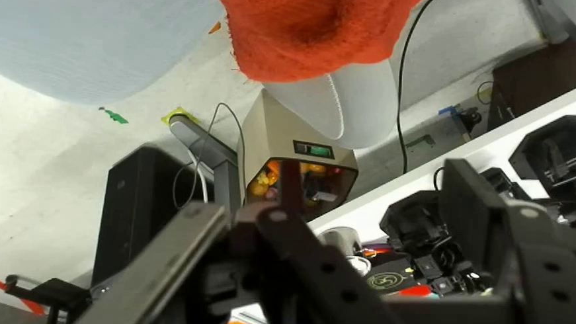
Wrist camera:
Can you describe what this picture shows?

A tilted view past dark gripper parts shows a cluttered workspace with a pale floor, a rough orange-red fabric item, a beige container of colorful things, and a white surface holding black equipment.

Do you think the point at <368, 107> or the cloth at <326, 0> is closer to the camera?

The cloth.

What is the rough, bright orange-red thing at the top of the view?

A piece of fabric

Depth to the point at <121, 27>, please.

Approx. 75.6 centimetres.

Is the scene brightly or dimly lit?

Brightly lit

